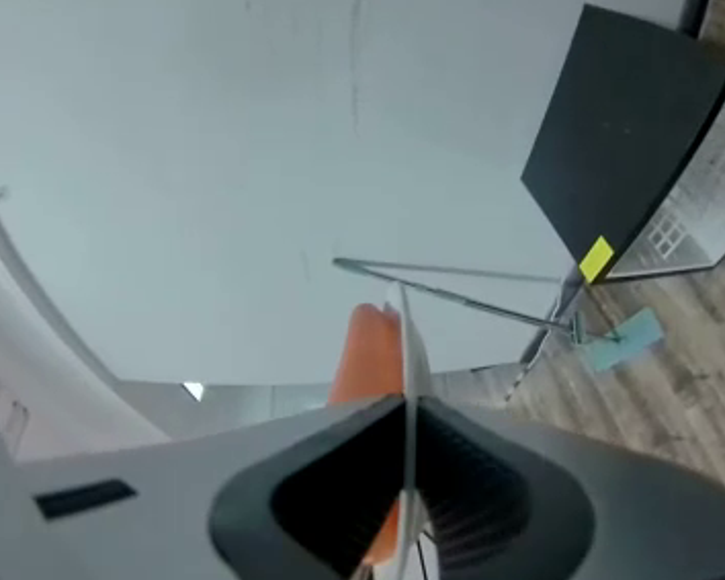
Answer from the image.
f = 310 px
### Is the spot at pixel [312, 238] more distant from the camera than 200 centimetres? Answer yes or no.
No

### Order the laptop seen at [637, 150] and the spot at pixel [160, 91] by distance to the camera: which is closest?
The laptop seen at [637, 150]

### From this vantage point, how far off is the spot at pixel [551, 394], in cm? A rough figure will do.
128 centimetres

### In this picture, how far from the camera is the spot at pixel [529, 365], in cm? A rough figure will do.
145 centimetres

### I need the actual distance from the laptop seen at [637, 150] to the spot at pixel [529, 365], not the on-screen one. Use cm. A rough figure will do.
136 centimetres

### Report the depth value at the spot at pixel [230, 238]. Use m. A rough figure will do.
0.82 metres

